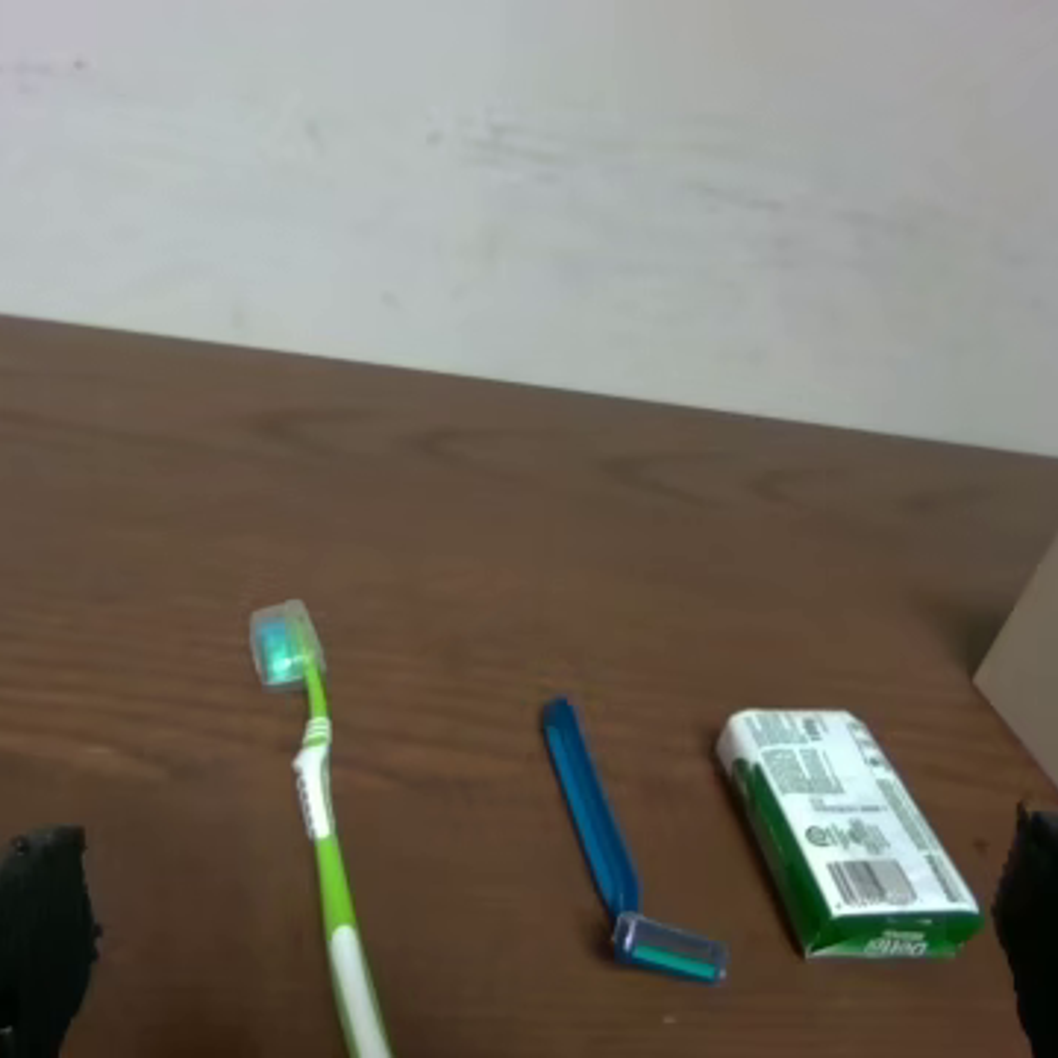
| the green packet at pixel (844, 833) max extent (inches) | 3.4 |
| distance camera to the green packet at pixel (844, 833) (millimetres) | 304 |
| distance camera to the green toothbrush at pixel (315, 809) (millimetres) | 294 |
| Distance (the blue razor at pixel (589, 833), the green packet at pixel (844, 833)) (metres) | 0.082 |
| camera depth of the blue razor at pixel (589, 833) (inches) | 12.2 |
